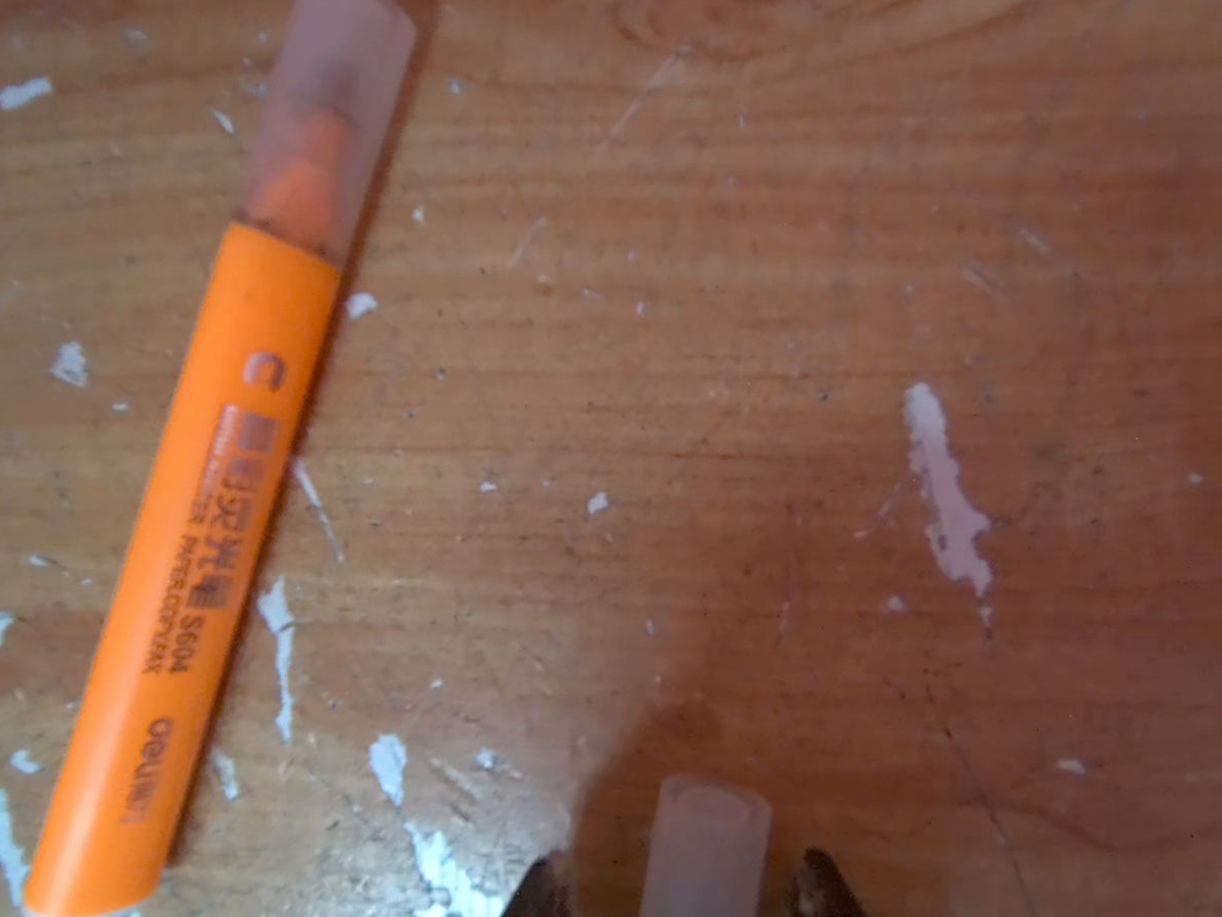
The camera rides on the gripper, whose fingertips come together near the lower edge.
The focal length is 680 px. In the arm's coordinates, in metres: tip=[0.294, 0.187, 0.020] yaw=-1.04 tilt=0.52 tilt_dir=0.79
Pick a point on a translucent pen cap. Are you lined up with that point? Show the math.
Translucent pen cap: pixel (347, 42)
Where the gripper would land: (674, 881)
Gap right in the picture ~ -0.044 m
Gap up in the picture ~ 0.111 m
Picture right, in the arm's axes = (cos(yaw), sin(yaw)) = (cos(-1.04), sin(-1.04)) = (0.506, -0.862)
Picture up, in the arm's axes = (-sin(yaw), cos(yaw)) = (0.862, 0.506)
Move = gap right * picture right + gap up * picture up = -0.044 * (0.506, -0.862) + 0.111 * (0.862, 0.506) = (0.073, 0.094) m
New position = tip + move = (0.294, 0.187) + (0.073, 0.094) = (0.367, 0.281) m
Distance to move = sqrt(0.073**2 + 0.094**2) = 0.119 m
Lined up (within 0.02 m)? 0.119 >= 0.02, so no
